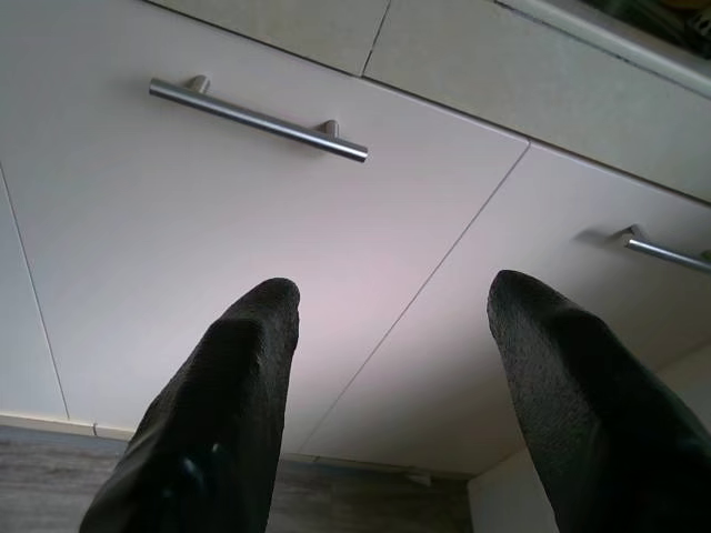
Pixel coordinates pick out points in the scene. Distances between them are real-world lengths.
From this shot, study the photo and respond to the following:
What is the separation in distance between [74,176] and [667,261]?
555 mm

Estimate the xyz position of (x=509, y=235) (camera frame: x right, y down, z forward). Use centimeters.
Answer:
(14.5, -2.2, 42.0)

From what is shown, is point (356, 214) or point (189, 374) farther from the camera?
point (356, 214)

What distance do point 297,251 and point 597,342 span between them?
0.380 meters

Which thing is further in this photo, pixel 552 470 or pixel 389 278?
pixel 389 278

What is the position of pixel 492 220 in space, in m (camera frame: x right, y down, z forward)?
(0.125, -0.035, 0.405)

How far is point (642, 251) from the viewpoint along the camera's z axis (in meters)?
0.394

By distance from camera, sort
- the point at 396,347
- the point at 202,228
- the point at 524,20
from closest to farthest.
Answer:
the point at 524,20, the point at 202,228, the point at 396,347

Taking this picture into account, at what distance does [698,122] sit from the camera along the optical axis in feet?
1.074

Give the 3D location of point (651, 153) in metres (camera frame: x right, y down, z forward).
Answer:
(0.233, -0.083, 0.349)

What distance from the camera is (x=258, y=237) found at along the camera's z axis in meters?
0.421

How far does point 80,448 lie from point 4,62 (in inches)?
25.98

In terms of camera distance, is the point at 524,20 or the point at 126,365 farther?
the point at 126,365

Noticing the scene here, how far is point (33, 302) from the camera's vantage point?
50.5 centimetres

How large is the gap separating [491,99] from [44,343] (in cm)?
60.3

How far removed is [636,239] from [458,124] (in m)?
0.198

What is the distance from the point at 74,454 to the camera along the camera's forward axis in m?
0.725

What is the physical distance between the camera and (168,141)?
1.120 feet

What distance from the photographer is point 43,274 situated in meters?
0.468

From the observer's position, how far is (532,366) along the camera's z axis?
81 millimetres

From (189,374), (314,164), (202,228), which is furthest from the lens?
(202,228)

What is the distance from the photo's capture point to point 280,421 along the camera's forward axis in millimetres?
81

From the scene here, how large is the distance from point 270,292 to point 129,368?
63.0 centimetres
